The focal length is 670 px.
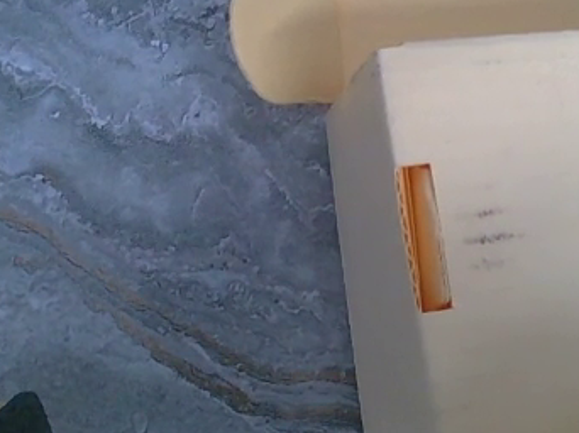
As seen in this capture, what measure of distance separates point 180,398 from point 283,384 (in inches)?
0.75

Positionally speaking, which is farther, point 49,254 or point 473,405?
point 49,254

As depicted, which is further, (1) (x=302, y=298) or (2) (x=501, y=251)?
(1) (x=302, y=298)

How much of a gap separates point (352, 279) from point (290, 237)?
15 millimetres

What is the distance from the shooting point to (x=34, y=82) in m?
0.128

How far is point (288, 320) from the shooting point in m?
0.128

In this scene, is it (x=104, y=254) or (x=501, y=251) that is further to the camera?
(x=104, y=254)

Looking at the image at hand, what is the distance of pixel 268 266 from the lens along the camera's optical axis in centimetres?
12.9

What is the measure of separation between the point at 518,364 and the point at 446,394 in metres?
0.011

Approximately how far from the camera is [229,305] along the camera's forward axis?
12.7 centimetres

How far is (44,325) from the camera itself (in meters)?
0.124

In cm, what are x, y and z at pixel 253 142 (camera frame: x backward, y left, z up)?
(-13.1, 0.7, 1.4)

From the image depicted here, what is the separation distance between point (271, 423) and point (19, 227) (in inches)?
2.31

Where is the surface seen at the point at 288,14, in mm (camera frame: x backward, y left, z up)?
(-133, 0, 41)

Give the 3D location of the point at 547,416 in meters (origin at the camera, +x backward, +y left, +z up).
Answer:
(-0.088, -0.035, -0.027)

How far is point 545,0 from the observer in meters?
0.138

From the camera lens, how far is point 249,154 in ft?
0.428

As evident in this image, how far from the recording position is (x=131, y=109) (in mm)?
129

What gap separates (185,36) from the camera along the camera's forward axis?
13.2 cm

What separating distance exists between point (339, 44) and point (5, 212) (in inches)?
2.79

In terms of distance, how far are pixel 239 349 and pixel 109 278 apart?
27mm
